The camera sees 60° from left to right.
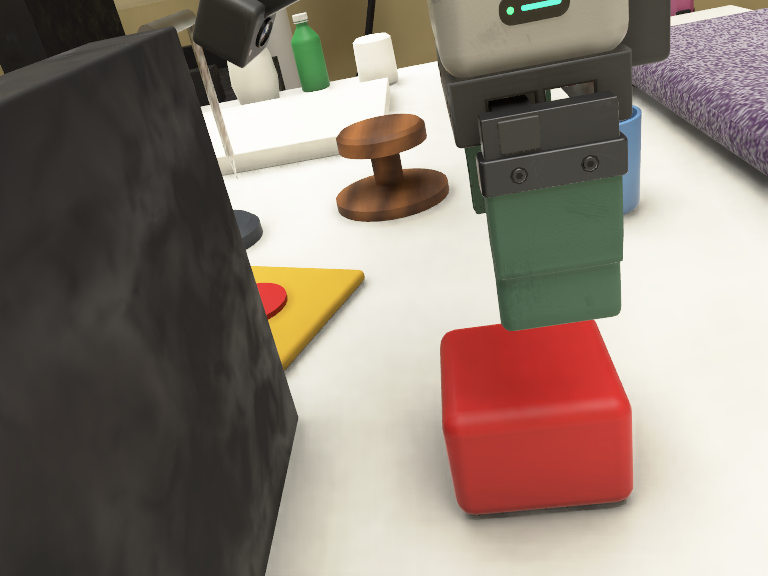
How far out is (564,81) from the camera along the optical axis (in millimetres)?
192

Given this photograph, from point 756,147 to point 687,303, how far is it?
194 millimetres

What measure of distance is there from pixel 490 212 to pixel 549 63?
45 mm

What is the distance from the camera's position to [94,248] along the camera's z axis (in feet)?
0.622

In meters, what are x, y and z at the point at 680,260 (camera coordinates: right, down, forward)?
(0.198, -0.018, 0.448)

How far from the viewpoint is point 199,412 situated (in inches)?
9.59

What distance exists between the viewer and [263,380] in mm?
324

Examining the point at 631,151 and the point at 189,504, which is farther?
the point at 631,151

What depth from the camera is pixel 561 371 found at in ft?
0.915

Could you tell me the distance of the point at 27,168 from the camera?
0.164 meters

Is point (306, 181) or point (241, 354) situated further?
point (306, 181)

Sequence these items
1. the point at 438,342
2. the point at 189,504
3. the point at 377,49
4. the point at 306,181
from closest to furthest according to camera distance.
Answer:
the point at 189,504 < the point at 438,342 < the point at 306,181 < the point at 377,49

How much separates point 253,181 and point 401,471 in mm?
540

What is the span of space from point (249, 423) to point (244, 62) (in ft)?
0.494

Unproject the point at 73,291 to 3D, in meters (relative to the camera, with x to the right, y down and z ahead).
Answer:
(-0.081, 0.001, 0.176)

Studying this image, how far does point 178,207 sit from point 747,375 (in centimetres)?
28.3

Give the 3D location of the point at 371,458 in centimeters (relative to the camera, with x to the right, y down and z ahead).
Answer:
(-0.6, 8.5, 33.6)

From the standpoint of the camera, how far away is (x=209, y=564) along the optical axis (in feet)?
0.761

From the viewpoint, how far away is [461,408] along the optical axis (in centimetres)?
27.0

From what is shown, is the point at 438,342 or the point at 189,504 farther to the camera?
the point at 438,342

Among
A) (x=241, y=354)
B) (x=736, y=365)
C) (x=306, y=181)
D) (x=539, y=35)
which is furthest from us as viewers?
(x=306, y=181)

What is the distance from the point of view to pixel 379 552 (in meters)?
0.284

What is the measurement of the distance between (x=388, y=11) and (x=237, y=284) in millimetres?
2688
